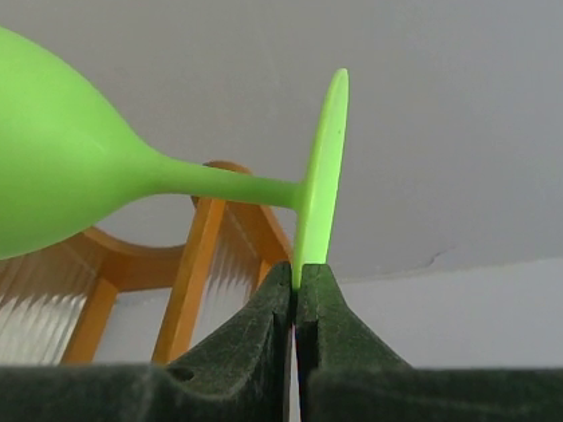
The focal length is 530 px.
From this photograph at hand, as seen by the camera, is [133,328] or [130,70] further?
[130,70]

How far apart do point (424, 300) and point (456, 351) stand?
0.07 meters

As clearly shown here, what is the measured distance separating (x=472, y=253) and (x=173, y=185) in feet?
1.46

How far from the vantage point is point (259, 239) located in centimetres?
35.6

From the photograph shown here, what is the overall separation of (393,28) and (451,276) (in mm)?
282

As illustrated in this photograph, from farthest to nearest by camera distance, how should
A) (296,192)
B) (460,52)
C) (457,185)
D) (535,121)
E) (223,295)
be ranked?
(457,185) → (535,121) → (460,52) → (223,295) → (296,192)

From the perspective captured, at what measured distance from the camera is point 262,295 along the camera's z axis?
0.11 m

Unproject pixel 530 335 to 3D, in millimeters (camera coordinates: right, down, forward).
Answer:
(235, 118, 482)

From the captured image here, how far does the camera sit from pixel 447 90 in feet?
1.38

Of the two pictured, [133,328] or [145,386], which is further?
[133,328]

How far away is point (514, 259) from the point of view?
0.54 meters

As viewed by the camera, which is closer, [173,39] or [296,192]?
[296,192]

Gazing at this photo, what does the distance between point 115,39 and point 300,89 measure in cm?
15.5

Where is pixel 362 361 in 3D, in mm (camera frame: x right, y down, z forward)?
(12, 22, 78)

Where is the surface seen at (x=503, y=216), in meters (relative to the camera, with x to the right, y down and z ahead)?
(0.217, 0.005, 0.502)

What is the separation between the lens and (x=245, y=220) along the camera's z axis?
341 millimetres

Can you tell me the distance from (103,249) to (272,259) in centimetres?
12.2

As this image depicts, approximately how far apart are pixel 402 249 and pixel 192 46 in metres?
0.29

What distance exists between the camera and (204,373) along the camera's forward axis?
0.239 ft

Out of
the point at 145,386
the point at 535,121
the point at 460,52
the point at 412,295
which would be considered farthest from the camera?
the point at 412,295

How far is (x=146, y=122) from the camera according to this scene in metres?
0.49

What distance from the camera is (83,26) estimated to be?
432mm

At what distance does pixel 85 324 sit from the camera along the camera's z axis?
393 mm
